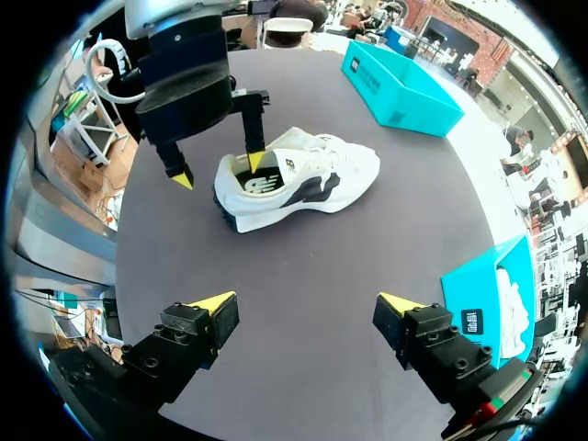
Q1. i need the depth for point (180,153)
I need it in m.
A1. approximately 0.173 metres

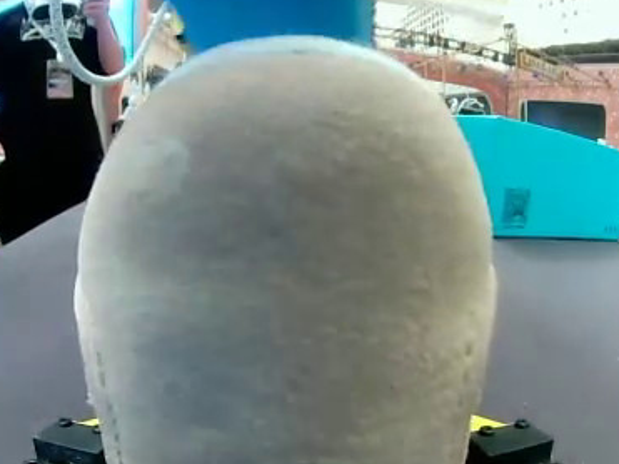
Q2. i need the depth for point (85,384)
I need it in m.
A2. approximately 0.139 metres

